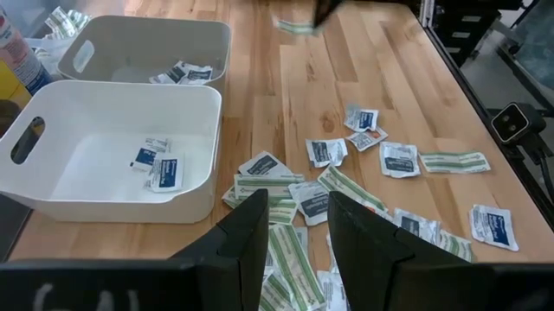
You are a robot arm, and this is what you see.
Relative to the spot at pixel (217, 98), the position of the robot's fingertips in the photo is lower.
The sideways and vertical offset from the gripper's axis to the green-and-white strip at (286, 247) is 0.3 centimetres to the left and 12.9 centimetres down.
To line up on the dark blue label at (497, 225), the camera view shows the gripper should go down.
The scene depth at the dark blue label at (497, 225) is 32.6 centimetres.
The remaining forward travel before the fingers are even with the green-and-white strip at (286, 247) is 14.2 centimetres.
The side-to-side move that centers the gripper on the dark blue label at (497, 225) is 24.6 centimetres to the right.
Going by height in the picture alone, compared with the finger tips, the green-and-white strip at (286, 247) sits lower.
